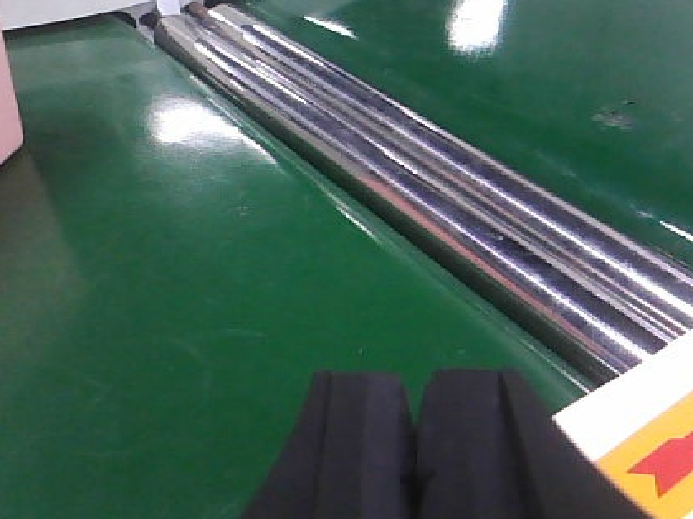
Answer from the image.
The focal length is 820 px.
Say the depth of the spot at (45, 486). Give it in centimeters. Roughly 28.4 cm from the viewpoint.
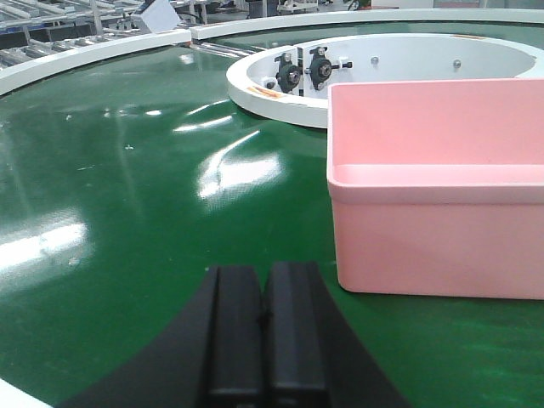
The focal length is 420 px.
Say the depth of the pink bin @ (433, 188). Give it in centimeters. Roughly 26.6 cm from the viewpoint.
